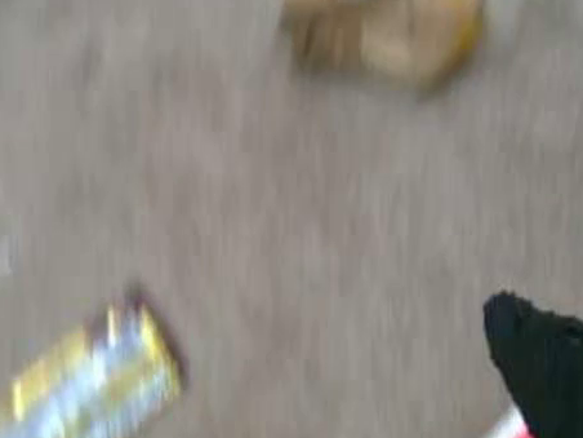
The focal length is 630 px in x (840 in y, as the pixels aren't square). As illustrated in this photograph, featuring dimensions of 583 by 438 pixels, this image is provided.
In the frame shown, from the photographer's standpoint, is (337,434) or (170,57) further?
(170,57)

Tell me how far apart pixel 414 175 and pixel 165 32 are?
1.058 ft

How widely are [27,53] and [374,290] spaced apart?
49.5 centimetres

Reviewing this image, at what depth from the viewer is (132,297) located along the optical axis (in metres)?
0.48

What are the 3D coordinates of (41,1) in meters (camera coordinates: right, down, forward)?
(-0.326, -0.214, 0.799)

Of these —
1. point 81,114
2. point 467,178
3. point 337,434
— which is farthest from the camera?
point 81,114

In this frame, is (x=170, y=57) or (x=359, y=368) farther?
(x=170, y=57)

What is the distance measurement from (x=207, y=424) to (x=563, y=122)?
0.34 metres

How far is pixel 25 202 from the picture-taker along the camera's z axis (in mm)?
587

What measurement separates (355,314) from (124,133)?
0.29 m

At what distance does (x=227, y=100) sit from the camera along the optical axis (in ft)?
2.06

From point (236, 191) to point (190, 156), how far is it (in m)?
0.06

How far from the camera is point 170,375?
1.482 feet

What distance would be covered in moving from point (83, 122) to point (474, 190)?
15.03 inches

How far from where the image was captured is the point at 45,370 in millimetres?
448

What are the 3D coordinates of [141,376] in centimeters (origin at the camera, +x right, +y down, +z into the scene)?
(-11.1, 8.7, 45.0)

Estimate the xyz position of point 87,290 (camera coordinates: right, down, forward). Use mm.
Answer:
(-174, 44, 514)

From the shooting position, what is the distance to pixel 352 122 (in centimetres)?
58.7

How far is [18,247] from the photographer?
552 millimetres

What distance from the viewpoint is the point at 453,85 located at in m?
0.59

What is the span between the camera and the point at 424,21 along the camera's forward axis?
1.868 ft

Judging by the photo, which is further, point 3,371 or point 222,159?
point 222,159

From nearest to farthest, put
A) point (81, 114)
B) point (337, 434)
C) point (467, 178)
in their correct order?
point (337, 434)
point (467, 178)
point (81, 114)
